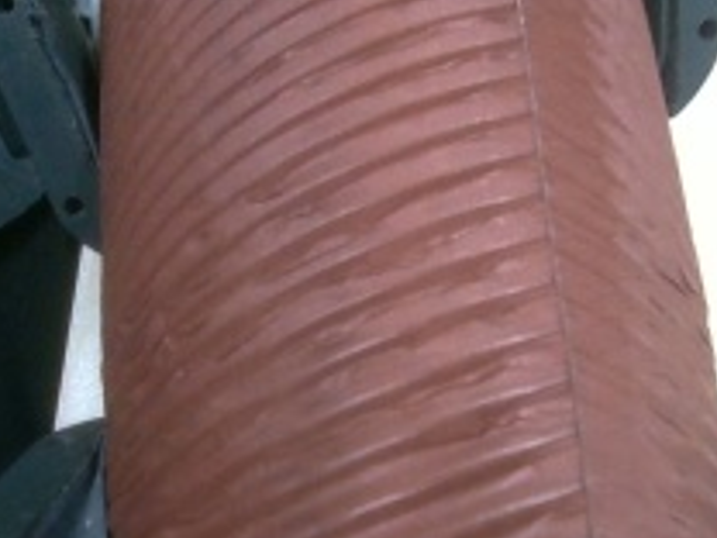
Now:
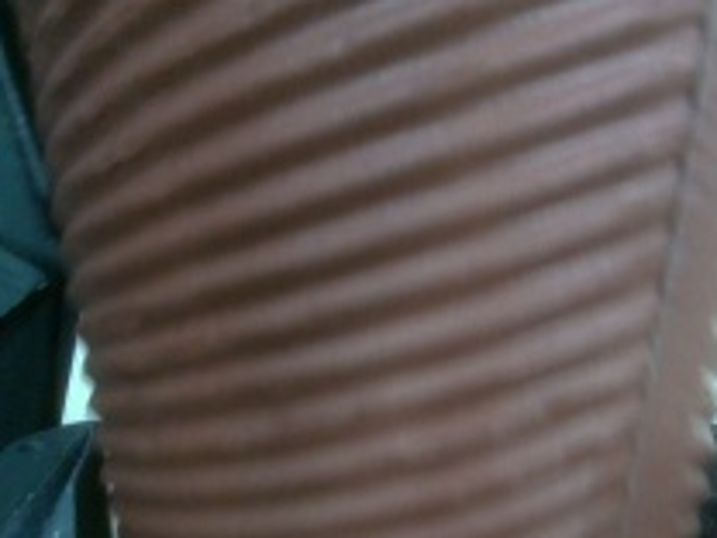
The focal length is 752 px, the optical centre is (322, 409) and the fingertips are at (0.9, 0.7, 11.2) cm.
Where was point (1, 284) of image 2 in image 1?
[15, 182]
